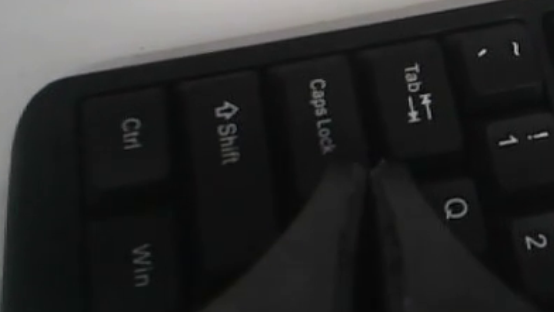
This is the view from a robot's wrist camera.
Input: How much further along its pointing direction must the tool tip go to reach the level of the keyboard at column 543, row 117?
Output: Approx. 23 mm
Input: How much lateral travel brings the tool tip in line with the keyboard?
Output: Right: 35 mm
Input: you need to point at the keyboard - up or down in your camera picture?
Output: Up
